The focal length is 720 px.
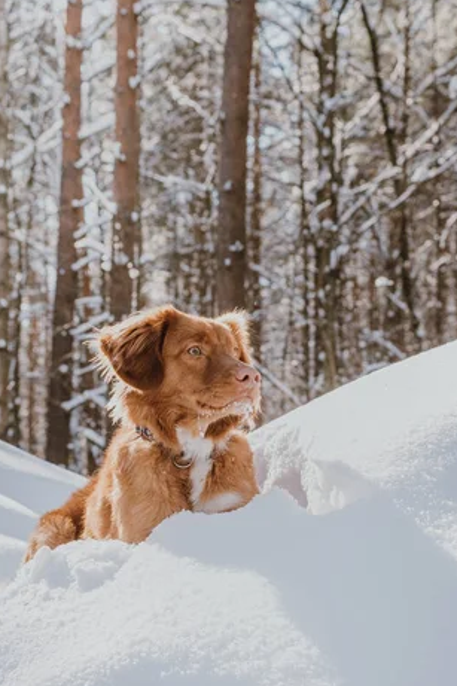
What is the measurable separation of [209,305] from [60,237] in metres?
6.14

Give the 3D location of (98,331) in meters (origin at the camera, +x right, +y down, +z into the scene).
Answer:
(-0.70, -0.06, 3.90)

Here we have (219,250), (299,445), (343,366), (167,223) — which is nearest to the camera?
(299,445)

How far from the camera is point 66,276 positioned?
12.1m

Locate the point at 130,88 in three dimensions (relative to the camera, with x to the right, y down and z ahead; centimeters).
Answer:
(-145, -375, 1078)

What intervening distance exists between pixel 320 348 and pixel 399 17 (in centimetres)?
637

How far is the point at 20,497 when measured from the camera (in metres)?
5.50

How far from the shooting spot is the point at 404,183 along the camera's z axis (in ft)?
33.5

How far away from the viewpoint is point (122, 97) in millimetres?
10764

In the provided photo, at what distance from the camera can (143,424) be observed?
3.47 metres

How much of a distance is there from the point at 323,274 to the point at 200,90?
8.68 metres

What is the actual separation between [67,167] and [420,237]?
668 inches

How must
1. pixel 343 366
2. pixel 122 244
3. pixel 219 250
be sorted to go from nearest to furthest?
pixel 219 250 → pixel 122 244 → pixel 343 366

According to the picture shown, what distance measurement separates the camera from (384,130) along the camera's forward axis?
970 centimetres

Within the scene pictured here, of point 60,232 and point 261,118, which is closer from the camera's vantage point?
point 60,232

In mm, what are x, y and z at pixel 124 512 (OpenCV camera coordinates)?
(-462, 753, 3150)

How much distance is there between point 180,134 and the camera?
689 inches

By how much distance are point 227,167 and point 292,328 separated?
10.5 metres

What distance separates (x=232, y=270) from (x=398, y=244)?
4152 millimetres

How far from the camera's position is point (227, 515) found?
2.28m

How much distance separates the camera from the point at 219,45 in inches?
416

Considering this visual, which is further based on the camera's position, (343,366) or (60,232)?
(343,366)

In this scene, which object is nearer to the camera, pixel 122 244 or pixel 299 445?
pixel 299 445
